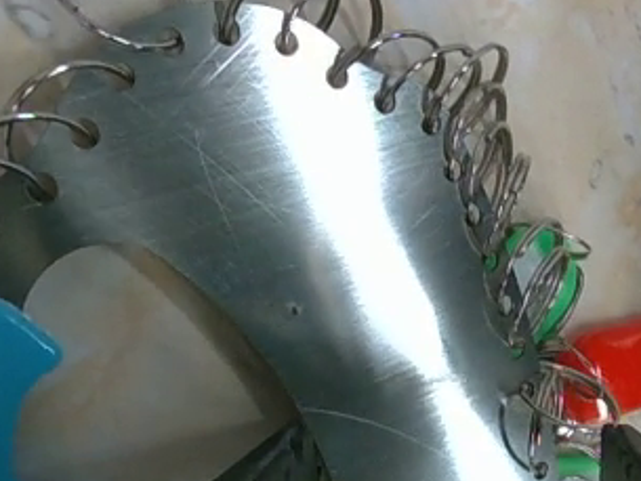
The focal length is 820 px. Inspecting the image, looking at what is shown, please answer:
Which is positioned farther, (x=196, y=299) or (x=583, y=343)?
(x=583, y=343)

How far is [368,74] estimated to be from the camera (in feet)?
0.49

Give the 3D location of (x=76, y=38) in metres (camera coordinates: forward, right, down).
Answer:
(0.134, -0.036, -0.030)

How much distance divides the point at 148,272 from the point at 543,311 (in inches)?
3.17

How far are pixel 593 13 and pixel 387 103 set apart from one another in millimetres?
61

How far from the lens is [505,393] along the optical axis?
16.3 cm

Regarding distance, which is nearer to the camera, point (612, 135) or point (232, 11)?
point (232, 11)

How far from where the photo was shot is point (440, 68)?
0.528 feet

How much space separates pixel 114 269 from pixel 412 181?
0.05 metres

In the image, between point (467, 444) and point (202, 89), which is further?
point (467, 444)

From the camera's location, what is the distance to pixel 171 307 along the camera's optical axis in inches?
5.58

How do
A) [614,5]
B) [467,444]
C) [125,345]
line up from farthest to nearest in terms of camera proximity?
[614,5] → [467,444] → [125,345]

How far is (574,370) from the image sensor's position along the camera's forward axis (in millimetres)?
172

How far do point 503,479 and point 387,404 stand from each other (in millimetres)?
33

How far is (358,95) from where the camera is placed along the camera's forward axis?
0.15 metres

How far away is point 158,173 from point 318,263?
0.03 m

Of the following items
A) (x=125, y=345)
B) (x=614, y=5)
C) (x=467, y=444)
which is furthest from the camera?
(x=614, y=5)

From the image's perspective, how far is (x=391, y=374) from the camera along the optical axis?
6.03 inches

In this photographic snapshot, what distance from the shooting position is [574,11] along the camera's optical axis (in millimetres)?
176

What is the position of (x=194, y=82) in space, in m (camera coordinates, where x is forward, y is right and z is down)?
(0.139, -0.019, -0.025)

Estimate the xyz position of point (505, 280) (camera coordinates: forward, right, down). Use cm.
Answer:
(16.3, 3.7, 0.8)

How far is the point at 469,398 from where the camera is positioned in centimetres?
15.9
